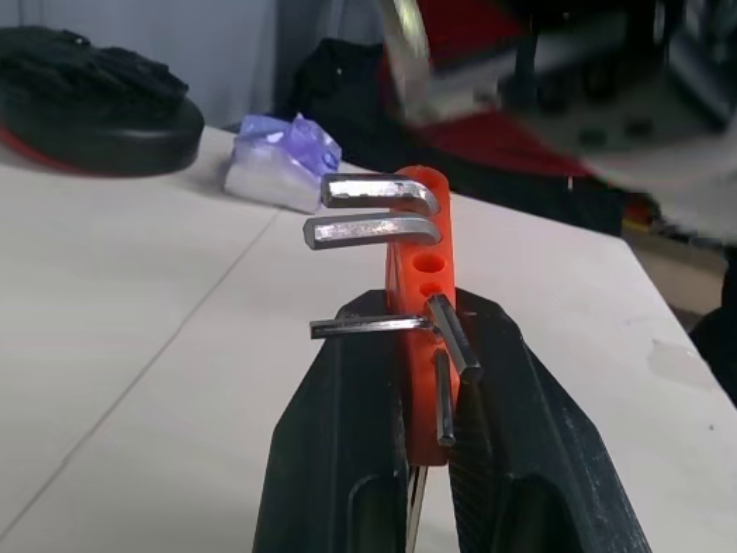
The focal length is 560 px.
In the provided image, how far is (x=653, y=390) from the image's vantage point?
39.7cm

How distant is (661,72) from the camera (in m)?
0.096

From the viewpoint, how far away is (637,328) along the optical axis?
18.73 inches

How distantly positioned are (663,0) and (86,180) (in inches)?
18.93

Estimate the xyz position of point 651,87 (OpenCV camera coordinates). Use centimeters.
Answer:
(5.0, -3.4, 9.8)

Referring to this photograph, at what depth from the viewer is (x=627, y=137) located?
0.114 metres

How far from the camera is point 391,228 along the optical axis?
79 millimetres

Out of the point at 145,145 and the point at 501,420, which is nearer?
the point at 501,420

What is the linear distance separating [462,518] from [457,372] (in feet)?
0.067

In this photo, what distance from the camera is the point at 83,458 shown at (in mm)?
239

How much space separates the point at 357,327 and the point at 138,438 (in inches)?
8.59

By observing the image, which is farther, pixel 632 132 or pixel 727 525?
pixel 727 525

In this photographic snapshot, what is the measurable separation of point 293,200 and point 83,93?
203 millimetres

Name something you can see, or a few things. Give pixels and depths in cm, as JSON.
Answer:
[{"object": "hex key holder", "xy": [421, 268], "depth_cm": 8.6}]

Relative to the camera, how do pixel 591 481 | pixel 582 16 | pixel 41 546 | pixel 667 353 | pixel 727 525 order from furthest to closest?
pixel 667 353 → pixel 727 525 → pixel 41 546 → pixel 582 16 → pixel 591 481

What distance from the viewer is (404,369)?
0.251ft

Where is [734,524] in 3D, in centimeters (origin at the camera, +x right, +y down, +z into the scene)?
(19.6, 13.2, 29.9)

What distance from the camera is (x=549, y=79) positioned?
0.104 meters
